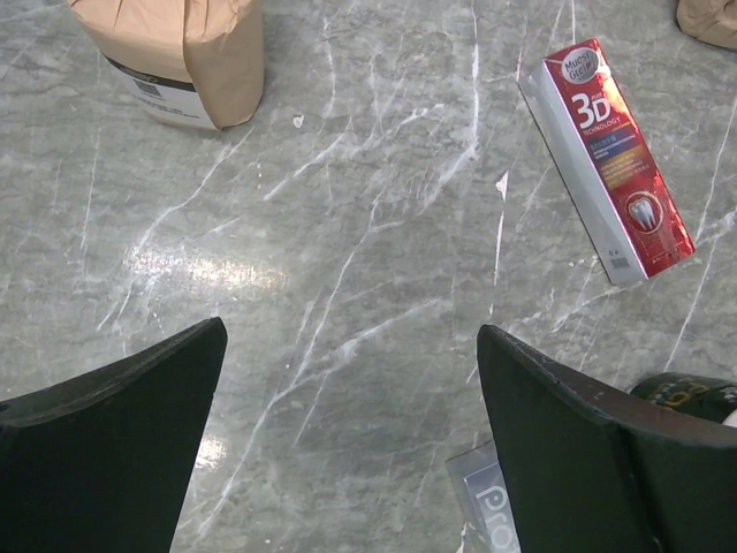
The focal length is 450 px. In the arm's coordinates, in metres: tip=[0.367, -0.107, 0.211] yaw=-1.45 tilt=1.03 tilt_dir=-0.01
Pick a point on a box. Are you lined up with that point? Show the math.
Box: pixel (605, 161)
Where the gripper would land if lowered vertically: (302, 336)
Offset right in the image ≈ 0.232 m
Offset up in the image ≈ 0.142 m
Image right, in the arm's axes = (cos(yaw), sin(yaw)) = (cos(-1.45), sin(-1.45)) = (0.121, -0.993)
Image up, in the arm's axes = (-sin(yaw), cos(yaw)) = (0.993, 0.121)
Move = offset right × image right + offset up × image up = 0.232 × (0.121, -0.993) + 0.142 × (0.993, 0.121) = (0.169, -0.213) m
New position = tip + move = (0.367, -0.107) + (0.169, -0.213) = (0.536, -0.320) m
Length of the move = √(0.169² + (-0.213)²) = 0.272 m
Lined up (within 0.02 m)? 0.272 ≥ 0.02, so no
